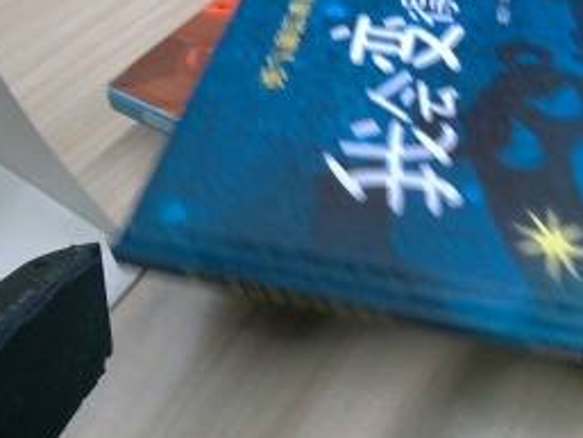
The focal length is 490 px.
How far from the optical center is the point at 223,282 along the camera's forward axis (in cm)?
11.3

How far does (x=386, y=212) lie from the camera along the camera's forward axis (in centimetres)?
12.1

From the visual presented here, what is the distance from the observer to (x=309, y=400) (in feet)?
0.459

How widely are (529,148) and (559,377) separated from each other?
2.68 inches

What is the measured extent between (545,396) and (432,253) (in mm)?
63

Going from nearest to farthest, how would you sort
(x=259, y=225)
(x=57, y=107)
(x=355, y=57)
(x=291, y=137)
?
(x=259, y=225)
(x=291, y=137)
(x=355, y=57)
(x=57, y=107)

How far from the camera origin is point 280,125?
0.426ft

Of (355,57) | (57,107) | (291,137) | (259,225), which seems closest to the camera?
(259,225)

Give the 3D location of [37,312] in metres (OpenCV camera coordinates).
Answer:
(-0.033, 0.012, 0.065)

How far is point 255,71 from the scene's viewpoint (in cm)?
14.8

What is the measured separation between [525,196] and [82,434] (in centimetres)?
13.6

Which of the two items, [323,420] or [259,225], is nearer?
[259,225]

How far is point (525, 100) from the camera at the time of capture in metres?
0.146

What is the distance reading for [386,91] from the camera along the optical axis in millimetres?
140

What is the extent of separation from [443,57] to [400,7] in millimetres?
30

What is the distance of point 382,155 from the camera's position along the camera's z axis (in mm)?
122

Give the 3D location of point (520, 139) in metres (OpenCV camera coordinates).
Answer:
(0.065, -0.023, 0.138)

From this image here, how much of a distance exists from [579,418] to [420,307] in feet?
0.229

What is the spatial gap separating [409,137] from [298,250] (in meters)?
0.042

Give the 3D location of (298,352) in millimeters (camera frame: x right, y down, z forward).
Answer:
(2, 40, 148)

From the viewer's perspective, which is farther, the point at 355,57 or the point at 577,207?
the point at 355,57

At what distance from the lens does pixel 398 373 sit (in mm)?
144

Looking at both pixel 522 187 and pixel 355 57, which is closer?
pixel 522 187
